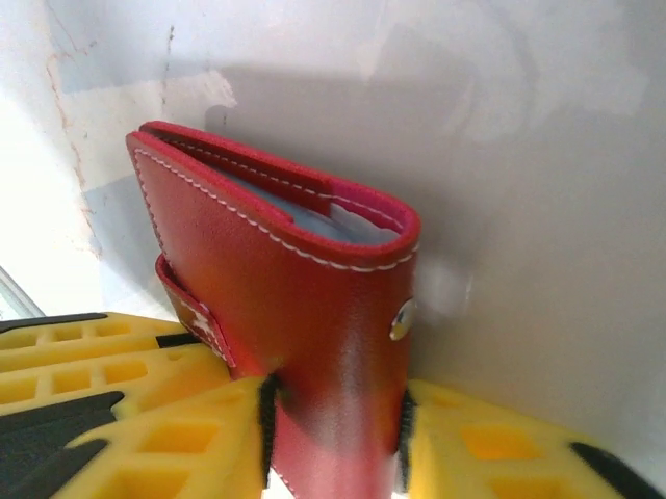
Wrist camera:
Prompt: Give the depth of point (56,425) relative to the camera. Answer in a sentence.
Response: The estimated depth of point (56,425) from the camera is 8.2 cm.

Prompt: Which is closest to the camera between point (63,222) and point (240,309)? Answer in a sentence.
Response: Between point (63,222) and point (240,309), the lens is nearest to point (240,309).

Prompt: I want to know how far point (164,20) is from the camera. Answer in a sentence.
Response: Measured from the camera, point (164,20) is 9.0 cm away.

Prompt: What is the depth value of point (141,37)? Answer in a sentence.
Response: In camera coordinates, point (141,37) has a depth of 9.8 cm.

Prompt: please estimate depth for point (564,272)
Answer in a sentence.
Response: In this image, the depth of point (564,272) is roughly 6.1 cm.

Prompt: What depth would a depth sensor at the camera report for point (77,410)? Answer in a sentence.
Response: The image puts point (77,410) at a depth of 8.6 cm.

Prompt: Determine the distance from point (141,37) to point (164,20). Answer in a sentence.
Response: Point (164,20) lies at a distance from point (141,37) of about 1.2 cm.

